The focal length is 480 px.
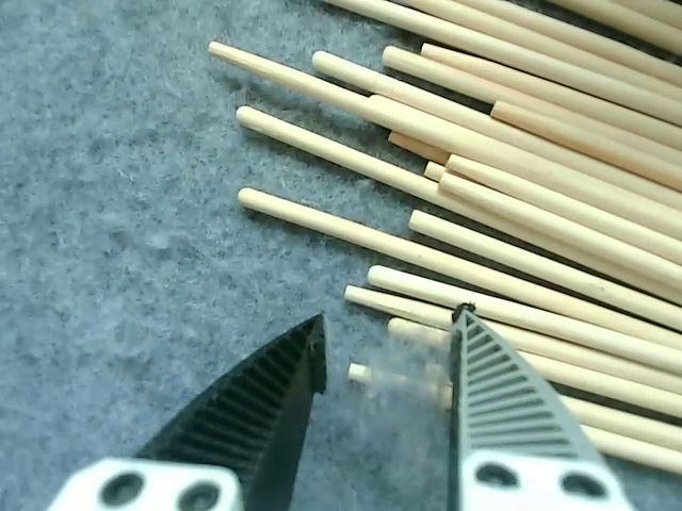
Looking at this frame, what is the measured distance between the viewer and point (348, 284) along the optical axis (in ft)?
0.46

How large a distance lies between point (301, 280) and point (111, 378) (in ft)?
0.20

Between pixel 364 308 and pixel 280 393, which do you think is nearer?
pixel 280 393

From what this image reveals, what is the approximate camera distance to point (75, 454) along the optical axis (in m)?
0.14

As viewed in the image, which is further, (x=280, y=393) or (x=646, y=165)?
(x=646, y=165)

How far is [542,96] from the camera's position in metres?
0.14

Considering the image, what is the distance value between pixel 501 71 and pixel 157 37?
10.5 cm

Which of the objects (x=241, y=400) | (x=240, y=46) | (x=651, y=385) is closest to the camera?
(x=241, y=400)

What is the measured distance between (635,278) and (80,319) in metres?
0.16

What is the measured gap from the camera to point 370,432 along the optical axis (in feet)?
0.44

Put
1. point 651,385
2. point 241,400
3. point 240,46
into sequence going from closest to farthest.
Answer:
1. point 241,400
2. point 651,385
3. point 240,46

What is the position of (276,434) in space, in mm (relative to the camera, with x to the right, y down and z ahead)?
(-12, 34, 92)

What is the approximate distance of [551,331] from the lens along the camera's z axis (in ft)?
0.43

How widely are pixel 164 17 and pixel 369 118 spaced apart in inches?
2.93

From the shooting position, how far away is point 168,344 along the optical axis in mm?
141

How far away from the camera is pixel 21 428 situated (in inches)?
5.65

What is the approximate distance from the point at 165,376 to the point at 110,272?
0.117ft

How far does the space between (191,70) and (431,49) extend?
7.3cm

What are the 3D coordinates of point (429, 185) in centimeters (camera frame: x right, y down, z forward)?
(2.5, -1.9, 13.5)

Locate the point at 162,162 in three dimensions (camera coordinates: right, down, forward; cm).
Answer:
(-5.4, -2.8, 14.7)

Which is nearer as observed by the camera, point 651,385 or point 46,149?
point 651,385

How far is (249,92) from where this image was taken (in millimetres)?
147

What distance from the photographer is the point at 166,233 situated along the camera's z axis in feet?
0.47
